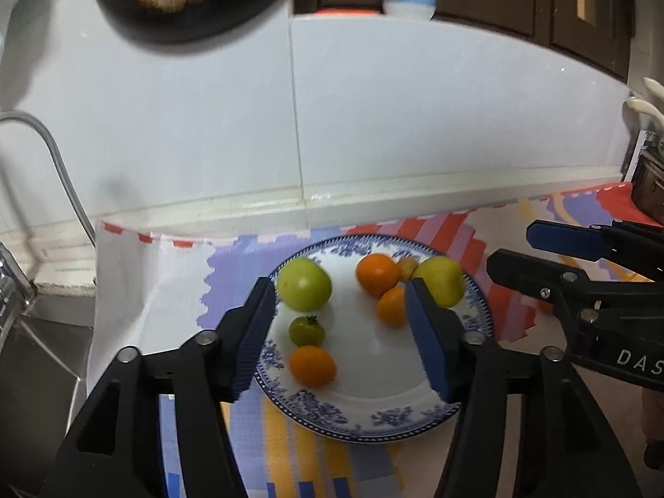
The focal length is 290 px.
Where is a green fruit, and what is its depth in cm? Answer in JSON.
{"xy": [303, 283], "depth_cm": 22.8}
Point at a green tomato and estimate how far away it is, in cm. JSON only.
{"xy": [306, 332], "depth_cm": 20.6}
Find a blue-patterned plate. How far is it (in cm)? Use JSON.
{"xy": [380, 396], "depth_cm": 17.7}
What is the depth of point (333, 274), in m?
0.282
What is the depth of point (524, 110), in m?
0.307
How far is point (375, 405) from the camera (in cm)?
17.0
